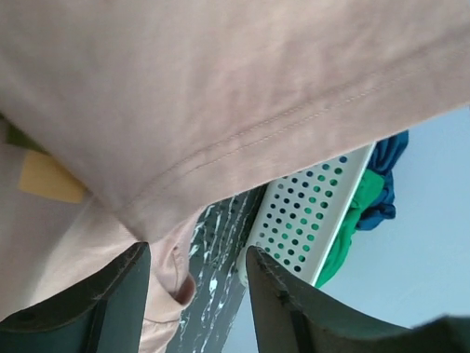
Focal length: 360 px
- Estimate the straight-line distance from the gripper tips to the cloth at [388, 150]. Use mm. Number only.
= 371
